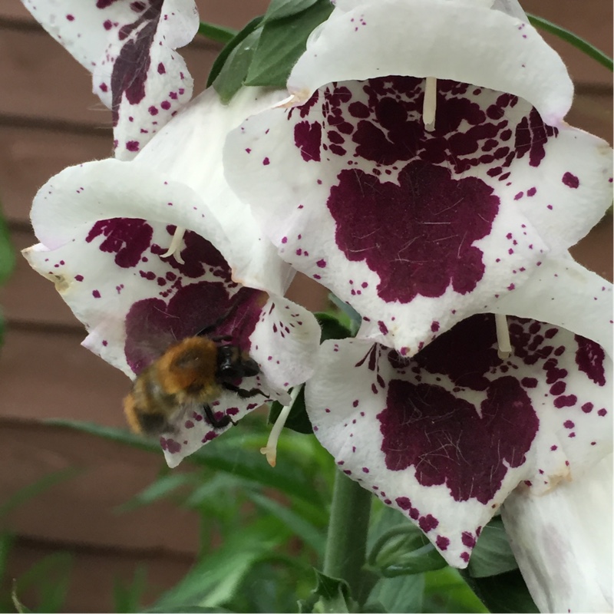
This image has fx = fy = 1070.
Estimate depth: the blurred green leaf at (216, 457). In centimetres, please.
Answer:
16.1 cm or so.
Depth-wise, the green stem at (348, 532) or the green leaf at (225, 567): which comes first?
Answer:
The nearer one is the green stem.
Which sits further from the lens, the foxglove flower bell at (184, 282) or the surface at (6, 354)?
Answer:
Farther: the surface at (6, 354)
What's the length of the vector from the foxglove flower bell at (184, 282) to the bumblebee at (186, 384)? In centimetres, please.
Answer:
Around 1.2 cm.
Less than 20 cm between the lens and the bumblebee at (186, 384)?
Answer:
yes
